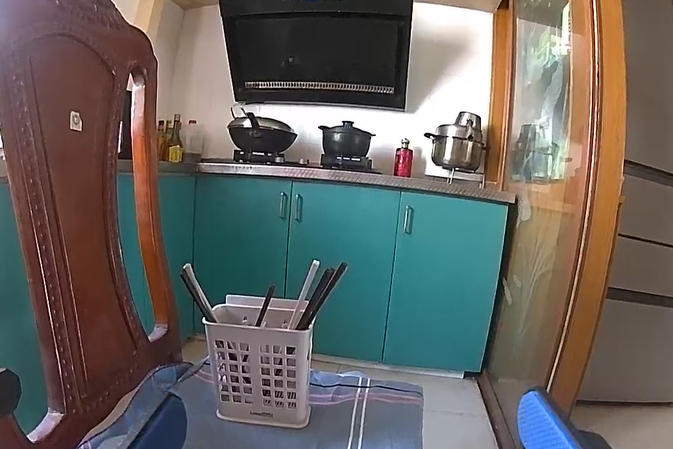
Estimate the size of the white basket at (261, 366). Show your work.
True size ≈ 17.4 cm
Edge pixels: (254, 422), (259, 298)
Apparent size = √((259 − 254)² + (422 − 298)²) = 124 px
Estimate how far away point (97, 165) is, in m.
0.42
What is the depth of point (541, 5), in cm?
110.5
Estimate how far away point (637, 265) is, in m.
1.25
